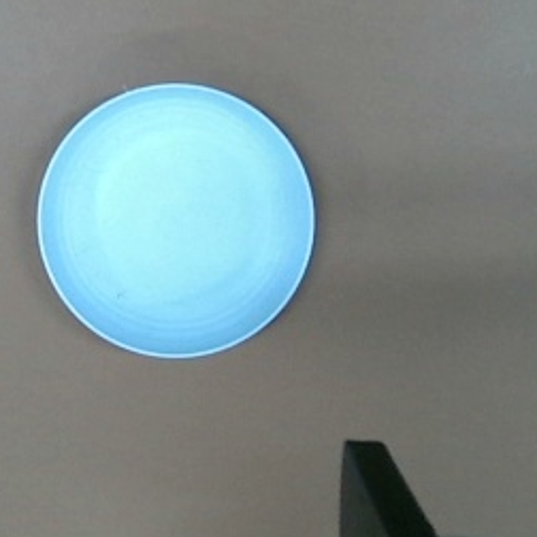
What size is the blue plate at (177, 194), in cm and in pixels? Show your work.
Real size ≈ 19.9 cm
Edge pixels: (39, 220), (314, 220)
Apparent size = 314 - 39 = 275 px
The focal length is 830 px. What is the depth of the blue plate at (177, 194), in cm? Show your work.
Depth = focal length * real size / apparent size = 830 * 19.9 / 275 = 60.1 cm
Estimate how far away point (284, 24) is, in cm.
60.5
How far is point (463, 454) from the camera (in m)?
0.63
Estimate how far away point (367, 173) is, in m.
0.61
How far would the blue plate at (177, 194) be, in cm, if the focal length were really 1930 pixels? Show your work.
Depth = focal length * real size / apparent size = 1930 * 19.9 / 275 = 139.7 cm
